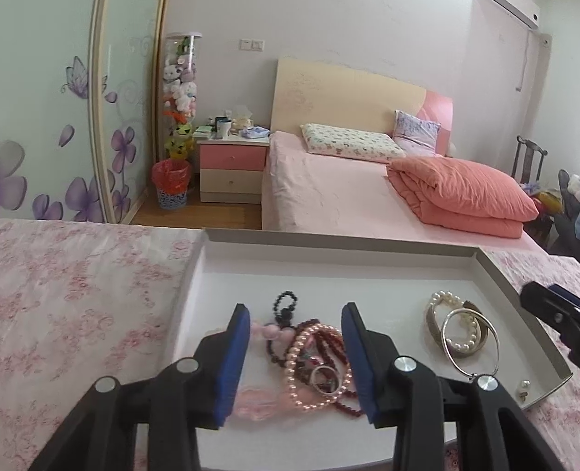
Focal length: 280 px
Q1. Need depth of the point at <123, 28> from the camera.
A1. 104cm

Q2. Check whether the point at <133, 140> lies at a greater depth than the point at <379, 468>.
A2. yes

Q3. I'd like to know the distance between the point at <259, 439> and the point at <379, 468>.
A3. 8cm

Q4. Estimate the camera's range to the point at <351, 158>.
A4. 170cm

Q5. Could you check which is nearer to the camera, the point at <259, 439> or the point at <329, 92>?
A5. the point at <259, 439>

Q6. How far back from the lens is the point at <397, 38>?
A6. 171cm

